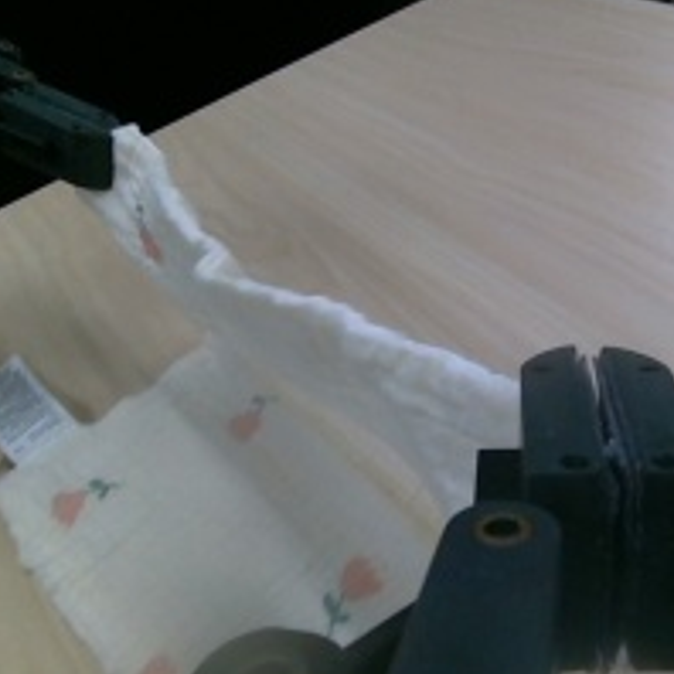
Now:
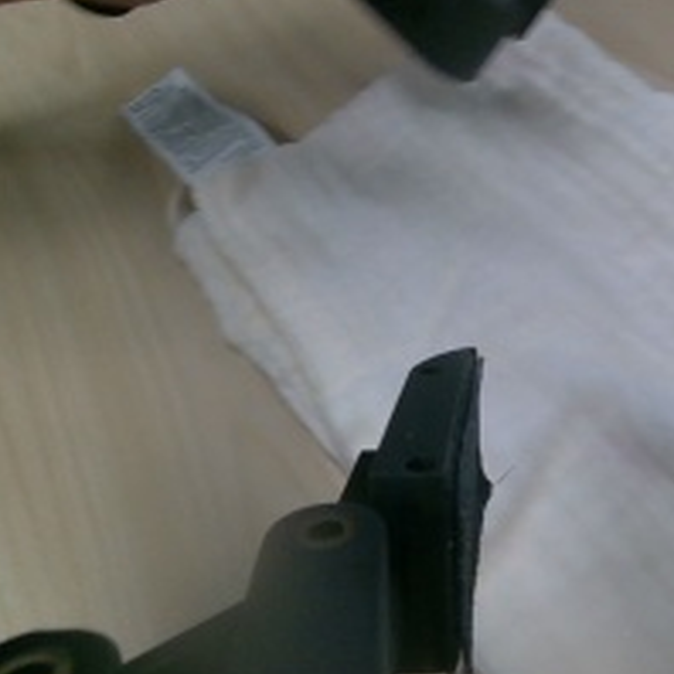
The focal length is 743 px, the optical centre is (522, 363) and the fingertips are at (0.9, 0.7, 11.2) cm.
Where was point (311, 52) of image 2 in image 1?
[112, 343]
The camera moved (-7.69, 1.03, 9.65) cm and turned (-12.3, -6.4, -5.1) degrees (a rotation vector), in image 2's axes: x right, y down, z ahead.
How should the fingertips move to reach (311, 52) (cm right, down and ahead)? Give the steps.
Same point in image 1: (112, 343)
Lens distortion: small
Without the rotation = (112, 343) rotated by (12.3, 6.4, 5.1) degrees = (213, 153)
Shift in y = 153 - 52 = 101 px
Pixels from centre = 153 - 363 = -210 px
Depth = (focal length * move down - pixels from centre * move ahead) / shift = (743 * 1.03 - (-210) * 9.65) / 101 = (765.29 - (-2026.5)) / 101 = 2791.79 / 101 = 27.6 cm
Right of the camera = (x - centre x) * depth / focal length = (311 - 522) * 27.6 / 743 = -7.8 cm
Down from the camera = (y - centre y) * depth / focal length = (52 - 363) * 27.6 / 743 = -11.6 cm
From the fingertips = (right, down, depth) - fingertips = (-7.8, -11.6, 27.6) - (0.9, 0.7, 11.2) = (-8.7, -12.3, 16.4) cm
Would the fingertips close on that exact spot? no
